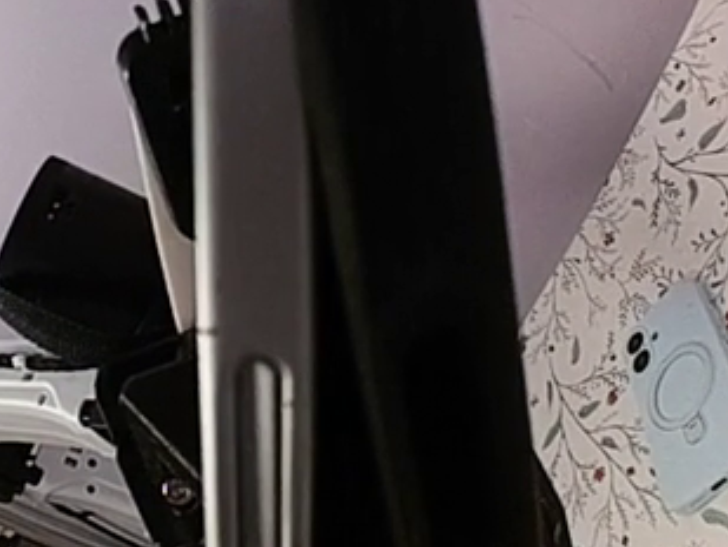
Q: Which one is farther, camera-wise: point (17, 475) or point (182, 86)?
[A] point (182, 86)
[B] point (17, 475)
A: [B] point (17, 475)
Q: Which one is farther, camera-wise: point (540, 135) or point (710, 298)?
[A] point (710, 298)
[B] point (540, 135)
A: [B] point (540, 135)
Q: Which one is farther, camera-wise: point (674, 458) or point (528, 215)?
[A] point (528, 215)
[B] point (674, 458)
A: [A] point (528, 215)
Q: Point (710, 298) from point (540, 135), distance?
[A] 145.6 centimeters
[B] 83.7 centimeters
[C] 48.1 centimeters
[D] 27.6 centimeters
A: [D] 27.6 centimeters
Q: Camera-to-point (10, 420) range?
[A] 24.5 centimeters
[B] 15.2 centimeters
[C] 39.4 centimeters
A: [C] 39.4 centimeters
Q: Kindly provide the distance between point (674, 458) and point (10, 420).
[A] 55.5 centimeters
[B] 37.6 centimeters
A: [B] 37.6 centimeters
